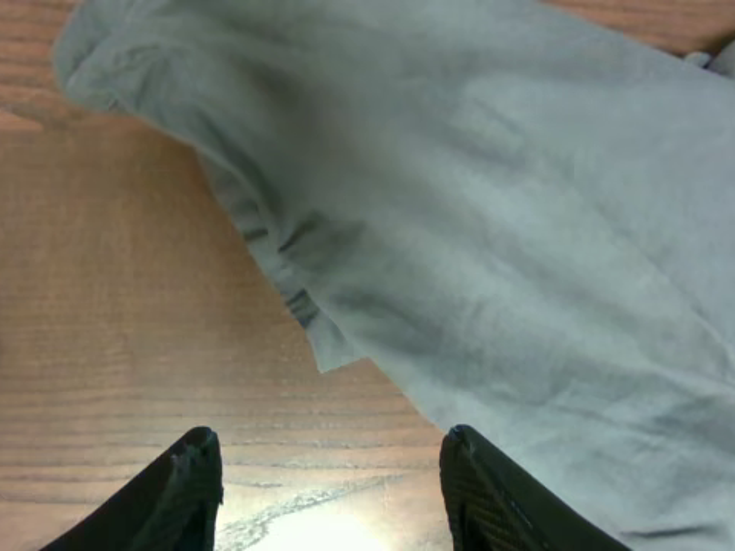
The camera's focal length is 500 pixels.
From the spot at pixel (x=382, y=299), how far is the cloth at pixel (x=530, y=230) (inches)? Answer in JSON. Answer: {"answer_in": 3.5}
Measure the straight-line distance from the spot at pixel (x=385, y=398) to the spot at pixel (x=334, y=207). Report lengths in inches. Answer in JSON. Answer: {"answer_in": 3.9}
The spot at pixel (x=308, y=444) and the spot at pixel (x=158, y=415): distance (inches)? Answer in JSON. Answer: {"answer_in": 2.9}
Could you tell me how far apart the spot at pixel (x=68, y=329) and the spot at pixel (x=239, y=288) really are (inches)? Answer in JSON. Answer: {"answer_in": 3.2}
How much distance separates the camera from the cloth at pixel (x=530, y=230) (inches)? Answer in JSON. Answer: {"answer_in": 10.6}
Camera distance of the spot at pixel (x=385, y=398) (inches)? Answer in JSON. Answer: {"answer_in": 9.8}
